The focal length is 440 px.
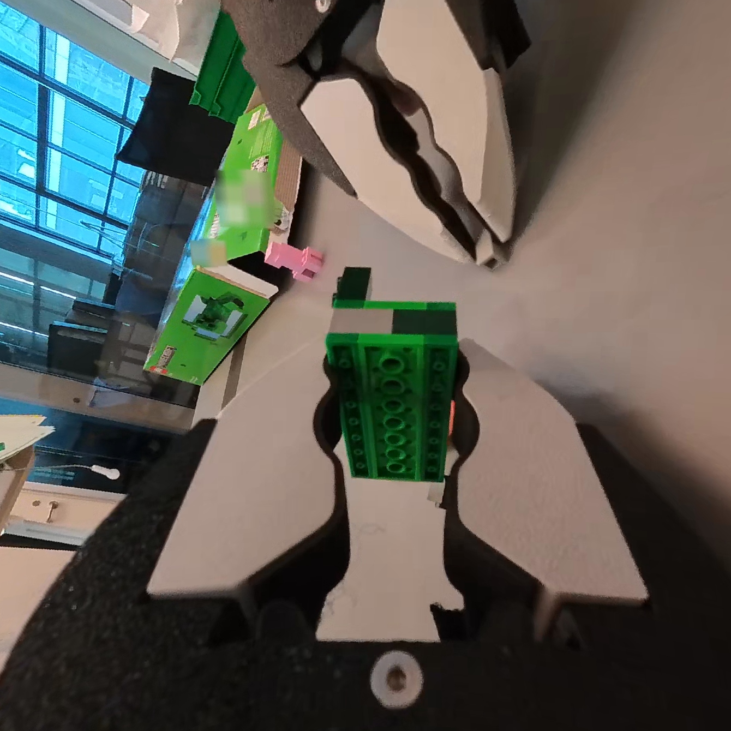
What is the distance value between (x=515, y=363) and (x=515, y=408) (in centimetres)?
5.7

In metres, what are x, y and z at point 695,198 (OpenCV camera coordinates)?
(0.088, -0.044, 0.111)

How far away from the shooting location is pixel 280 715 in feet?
0.15

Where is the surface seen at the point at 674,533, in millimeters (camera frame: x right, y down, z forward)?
(50, 27, 66)

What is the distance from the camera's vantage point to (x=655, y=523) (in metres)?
0.07

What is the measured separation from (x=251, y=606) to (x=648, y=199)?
0.14m

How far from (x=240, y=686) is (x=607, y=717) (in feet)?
0.13

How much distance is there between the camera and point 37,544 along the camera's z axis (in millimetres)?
1292

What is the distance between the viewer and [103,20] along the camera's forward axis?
3.58 metres

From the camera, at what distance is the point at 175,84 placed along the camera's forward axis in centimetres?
146.1

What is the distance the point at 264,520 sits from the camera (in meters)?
0.07

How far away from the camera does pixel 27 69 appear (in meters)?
3.95

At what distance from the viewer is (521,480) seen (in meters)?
0.08

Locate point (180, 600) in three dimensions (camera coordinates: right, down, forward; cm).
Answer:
(-2.5, 3.3, 6.2)

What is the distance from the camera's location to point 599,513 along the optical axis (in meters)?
0.07
